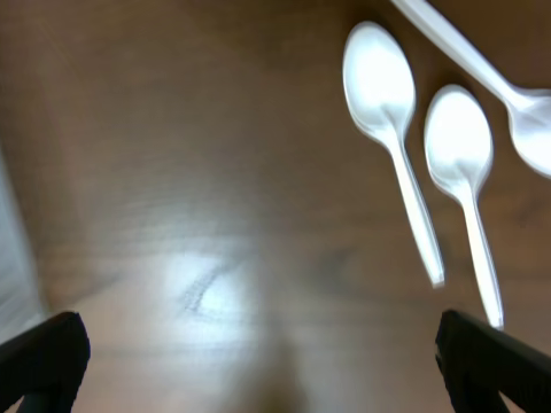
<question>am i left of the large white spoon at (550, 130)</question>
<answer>yes</answer>
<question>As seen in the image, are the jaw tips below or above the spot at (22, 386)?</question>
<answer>In the image, the jaw tips are above the spot at (22, 386).</answer>
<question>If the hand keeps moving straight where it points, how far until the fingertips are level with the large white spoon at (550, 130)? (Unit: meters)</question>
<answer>Something like 0.144m.</answer>
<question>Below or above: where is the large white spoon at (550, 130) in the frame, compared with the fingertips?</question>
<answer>In the frame, the large white spoon at (550, 130) is above the fingertips.</answer>
